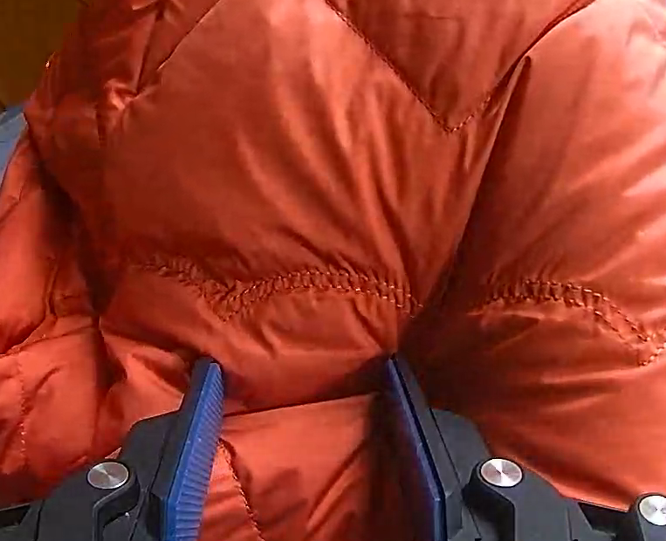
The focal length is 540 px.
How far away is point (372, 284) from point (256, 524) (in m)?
0.06

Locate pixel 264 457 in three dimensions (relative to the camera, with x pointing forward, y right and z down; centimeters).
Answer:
(10.8, -1.4, 4.0)

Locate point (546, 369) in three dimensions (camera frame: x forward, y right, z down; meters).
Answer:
(0.098, 0.042, 0.019)

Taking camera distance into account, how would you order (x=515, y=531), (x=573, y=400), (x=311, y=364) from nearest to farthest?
(x=515, y=531), (x=573, y=400), (x=311, y=364)

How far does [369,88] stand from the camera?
0.351 feet

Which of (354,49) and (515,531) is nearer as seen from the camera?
(515,531)

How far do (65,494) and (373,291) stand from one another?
7.2 cm

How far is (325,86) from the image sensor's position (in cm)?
10.5

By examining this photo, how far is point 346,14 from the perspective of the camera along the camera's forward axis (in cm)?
10.6

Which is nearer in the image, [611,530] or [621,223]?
[611,530]

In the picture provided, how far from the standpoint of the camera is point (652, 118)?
0.319ft

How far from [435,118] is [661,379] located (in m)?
0.07

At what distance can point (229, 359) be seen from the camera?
11.5 cm

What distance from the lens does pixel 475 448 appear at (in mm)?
88

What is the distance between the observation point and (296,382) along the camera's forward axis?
0.12 m

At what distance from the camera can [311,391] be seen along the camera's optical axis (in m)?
0.12

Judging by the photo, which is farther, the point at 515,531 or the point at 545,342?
the point at 545,342

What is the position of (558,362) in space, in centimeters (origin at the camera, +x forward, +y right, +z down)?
(9.7, 4.3, 1.8)

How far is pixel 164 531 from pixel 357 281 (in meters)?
0.06

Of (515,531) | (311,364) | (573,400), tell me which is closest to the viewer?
(515,531)

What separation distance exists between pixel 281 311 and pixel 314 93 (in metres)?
0.05

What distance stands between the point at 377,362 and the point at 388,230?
29 millimetres

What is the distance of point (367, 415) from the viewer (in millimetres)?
115
